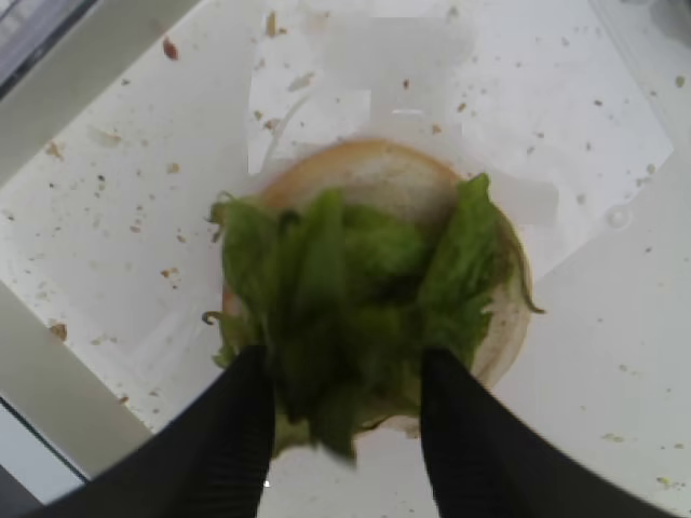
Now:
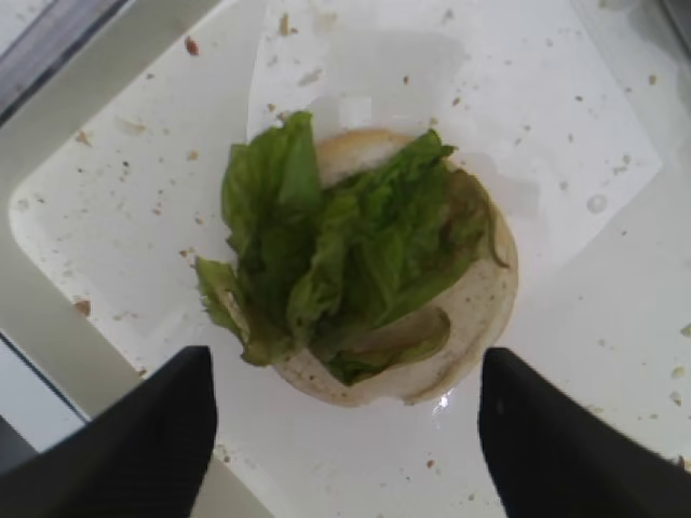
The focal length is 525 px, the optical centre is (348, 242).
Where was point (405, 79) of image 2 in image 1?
[405, 83]
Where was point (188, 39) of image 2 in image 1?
[166, 41]
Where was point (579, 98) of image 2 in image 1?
[598, 103]
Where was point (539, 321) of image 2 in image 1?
[553, 345]
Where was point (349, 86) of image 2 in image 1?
[343, 92]
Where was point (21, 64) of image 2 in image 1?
out of view
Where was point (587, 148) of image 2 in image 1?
[607, 157]
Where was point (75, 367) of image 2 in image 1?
[49, 398]
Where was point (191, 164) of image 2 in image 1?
[172, 177]
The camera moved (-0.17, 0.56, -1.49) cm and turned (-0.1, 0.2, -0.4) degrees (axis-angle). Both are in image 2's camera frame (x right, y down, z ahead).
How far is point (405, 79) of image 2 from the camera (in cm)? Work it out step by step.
Match in image 1: (405, 83)
Lens distortion: small
Corrected for the turn = (405, 83) rotated by (0.1, -0.2, 0.4) degrees = (404, 82)
Shift in y = 82 - 79 = 3 px, too small to triangulate
Depth by eye ~ 16.1 cm
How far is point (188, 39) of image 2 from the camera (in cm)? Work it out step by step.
Match in image 1: (166, 41)
Lens distortion: small
Corrected for the turn = (166, 41) rotated by (0.1, -0.2, 0.4) degrees = (165, 38)
Shift in x = 165 - 188 = -23 px
Pixels from centre = 165 - 348 = -183 px
Depth = (focal length * move right - pixels from centre * move ahead) / shift = (525 * (-0.17) - (-183) * (-1.49)) / (-23) = (-89.25 - 272.67) / (-23) = -361.92 / (-23) = 15.7 cm
